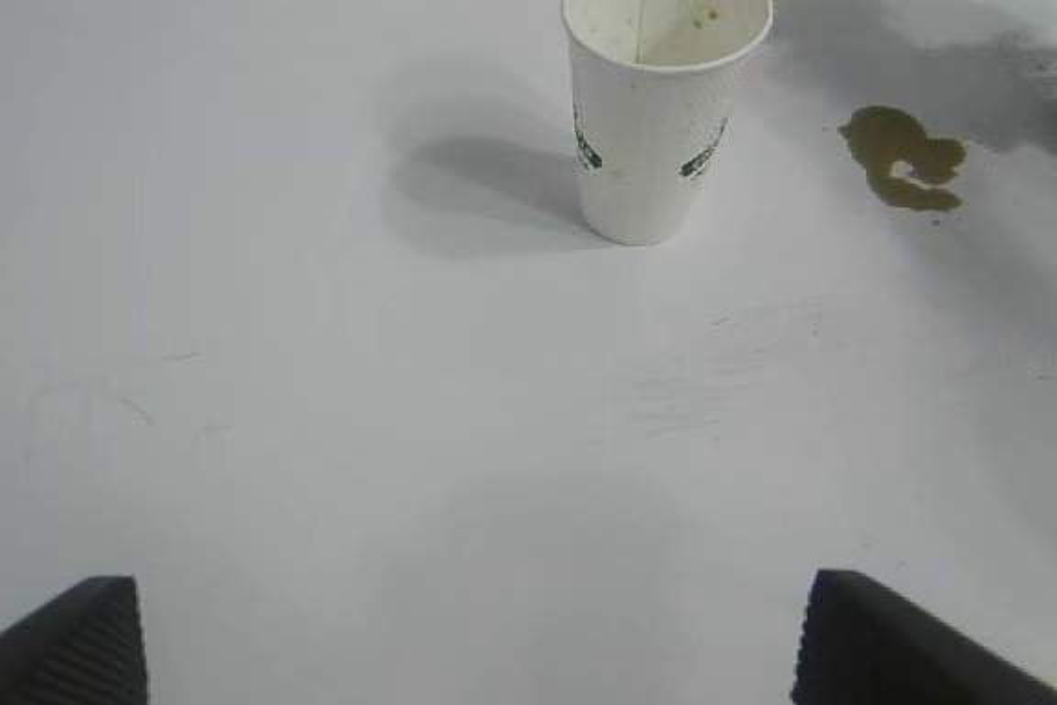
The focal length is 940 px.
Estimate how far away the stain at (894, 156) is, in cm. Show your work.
Physical size ~ 6.1 cm
Edges: (841, 128), (942, 182)
Size in the image = sqrt((942 - 841)**2 + (182 - 128)**2) = 115 px
Distance from the camera = focal length * physical size / size in the image = 940 * 6.1 / 115 = 49.9 cm
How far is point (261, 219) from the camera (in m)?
0.499
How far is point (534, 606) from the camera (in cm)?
38.5
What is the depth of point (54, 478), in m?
0.422
